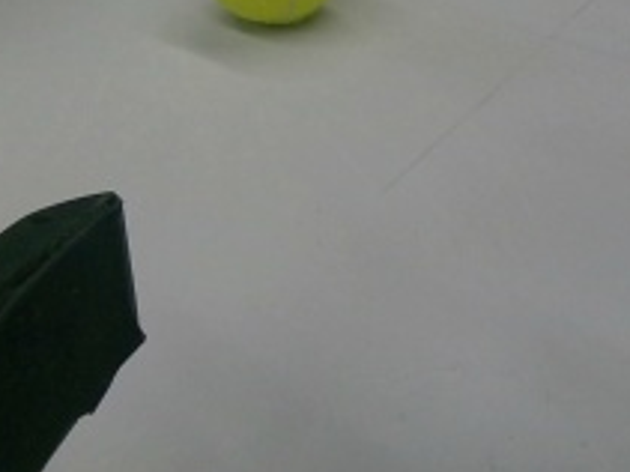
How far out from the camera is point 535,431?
0.476 ft

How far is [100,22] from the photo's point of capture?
1.023 feet

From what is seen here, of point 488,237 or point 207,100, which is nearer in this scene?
point 488,237

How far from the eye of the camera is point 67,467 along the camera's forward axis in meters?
0.150

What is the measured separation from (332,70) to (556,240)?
0.124 m

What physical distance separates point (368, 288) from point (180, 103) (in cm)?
12.0

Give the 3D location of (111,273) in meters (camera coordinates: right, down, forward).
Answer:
(-0.025, 0.005, 0.085)

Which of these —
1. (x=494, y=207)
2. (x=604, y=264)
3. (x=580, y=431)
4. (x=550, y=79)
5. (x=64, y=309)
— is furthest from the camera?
(x=550, y=79)

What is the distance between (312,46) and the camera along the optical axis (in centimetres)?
28.4

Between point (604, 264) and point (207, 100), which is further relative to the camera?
point (207, 100)

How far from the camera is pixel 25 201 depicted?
0.217 m

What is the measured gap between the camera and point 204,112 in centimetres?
25.0

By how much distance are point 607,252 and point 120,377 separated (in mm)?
136

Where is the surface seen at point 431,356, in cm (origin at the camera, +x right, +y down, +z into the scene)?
(2.9, 3.0, 16.2)

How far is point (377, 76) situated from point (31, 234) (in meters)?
0.202

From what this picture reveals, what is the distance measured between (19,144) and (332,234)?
0.398ft

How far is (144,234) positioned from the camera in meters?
0.202

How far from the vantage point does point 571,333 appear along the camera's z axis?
163 millimetres

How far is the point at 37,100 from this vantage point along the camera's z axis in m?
0.262

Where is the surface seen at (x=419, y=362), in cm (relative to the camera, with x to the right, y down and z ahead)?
(2.6, 3.1, 16.1)

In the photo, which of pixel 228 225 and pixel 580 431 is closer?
pixel 580 431

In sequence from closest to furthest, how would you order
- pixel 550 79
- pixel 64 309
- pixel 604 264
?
pixel 64 309, pixel 604 264, pixel 550 79
